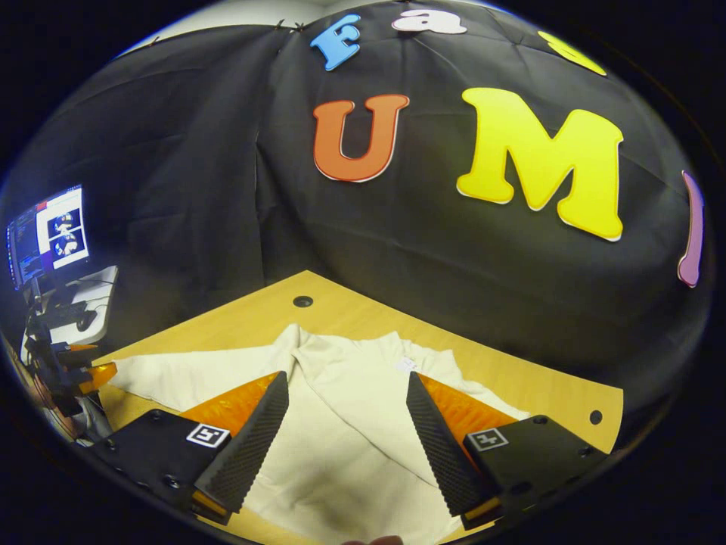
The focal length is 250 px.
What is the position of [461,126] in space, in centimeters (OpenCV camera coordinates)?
(21.0, -34.5, 38.8)

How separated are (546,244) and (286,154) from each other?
804 millimetres

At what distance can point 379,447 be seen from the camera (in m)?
0.245

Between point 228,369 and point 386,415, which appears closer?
point 386,415

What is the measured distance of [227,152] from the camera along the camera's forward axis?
71.6 centimetres

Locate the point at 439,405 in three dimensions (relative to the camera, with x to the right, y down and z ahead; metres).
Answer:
(0.039, 0.074, 0.099)

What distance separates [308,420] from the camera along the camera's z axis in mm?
284

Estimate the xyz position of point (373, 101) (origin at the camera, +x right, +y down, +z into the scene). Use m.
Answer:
(0.036, -0.497, 0.477)

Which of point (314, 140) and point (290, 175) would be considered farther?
point (290, 175)

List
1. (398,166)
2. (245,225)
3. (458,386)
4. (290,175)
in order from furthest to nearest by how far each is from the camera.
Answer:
(245,225) > (290,175) > (398,166) > (458,386)

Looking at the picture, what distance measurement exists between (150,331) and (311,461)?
43.52 inches

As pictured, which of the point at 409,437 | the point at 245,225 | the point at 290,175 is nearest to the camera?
the point at 409,437

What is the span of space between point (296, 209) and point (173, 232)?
1.732 feet

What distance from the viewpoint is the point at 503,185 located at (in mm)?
390

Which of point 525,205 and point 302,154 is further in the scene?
point 302,154

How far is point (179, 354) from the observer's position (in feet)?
1.251

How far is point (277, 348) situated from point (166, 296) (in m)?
0.774

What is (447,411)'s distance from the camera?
93 mm

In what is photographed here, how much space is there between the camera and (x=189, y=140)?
0.615 m

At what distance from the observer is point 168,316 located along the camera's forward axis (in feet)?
2.721

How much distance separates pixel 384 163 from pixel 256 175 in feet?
1.845

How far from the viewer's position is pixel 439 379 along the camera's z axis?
38.8cm

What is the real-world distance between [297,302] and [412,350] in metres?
0.338
